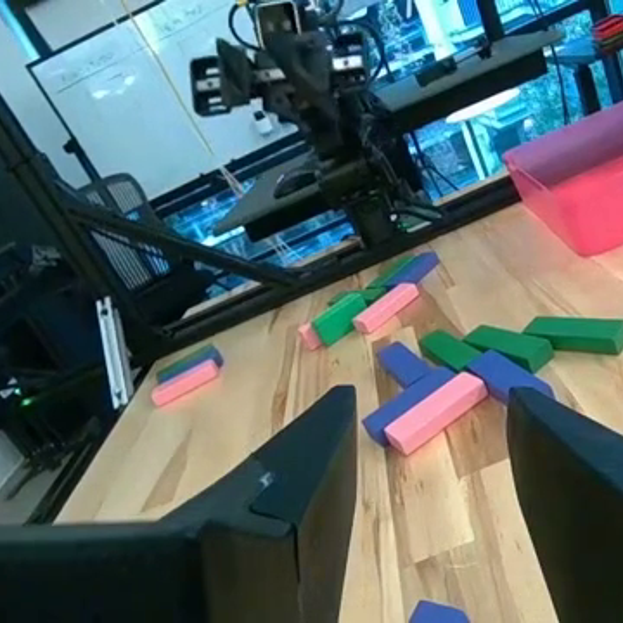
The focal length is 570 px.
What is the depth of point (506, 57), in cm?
104.2
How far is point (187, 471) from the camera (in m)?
0.479
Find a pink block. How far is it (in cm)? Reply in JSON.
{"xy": [462, 391], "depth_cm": 39.0}
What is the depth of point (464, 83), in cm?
105.0
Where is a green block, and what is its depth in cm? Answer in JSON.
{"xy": [597, 336], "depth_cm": 38.6}
